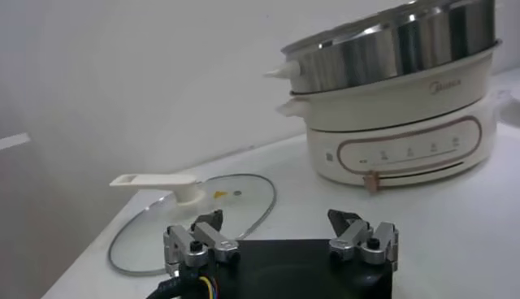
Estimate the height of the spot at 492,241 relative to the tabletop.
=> 0.0 cm
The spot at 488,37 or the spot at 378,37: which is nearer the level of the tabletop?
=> The spot at 488,37
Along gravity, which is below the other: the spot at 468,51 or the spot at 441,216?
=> The spot at 441,216
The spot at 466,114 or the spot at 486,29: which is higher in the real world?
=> The spot at 486,29
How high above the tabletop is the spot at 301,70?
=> 18.4 cm
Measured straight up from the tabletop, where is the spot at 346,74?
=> 16.7 cm
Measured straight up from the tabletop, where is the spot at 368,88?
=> 14.6 cm
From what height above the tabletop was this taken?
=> 20.3 cm
